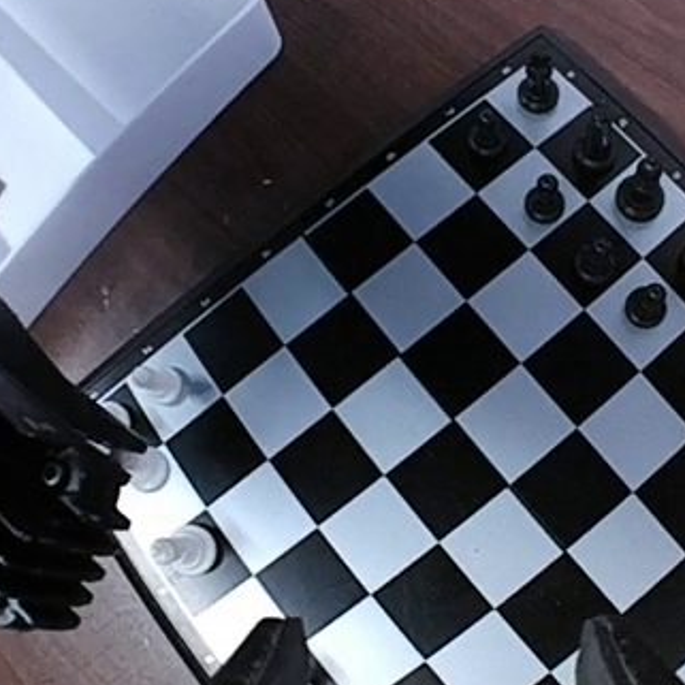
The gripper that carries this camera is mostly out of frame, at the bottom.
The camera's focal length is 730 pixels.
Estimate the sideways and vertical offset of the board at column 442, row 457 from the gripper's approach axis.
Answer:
Right: 0.2 cm and down: 7.8 cm
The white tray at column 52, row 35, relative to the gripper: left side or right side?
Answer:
Left
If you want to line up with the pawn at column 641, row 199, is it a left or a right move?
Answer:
Right
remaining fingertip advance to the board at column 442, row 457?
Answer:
~14.5 cm
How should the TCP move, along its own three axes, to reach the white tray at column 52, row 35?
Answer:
Left: 21.8 cm, up: 6.6 cm and forward: 31.8 cm
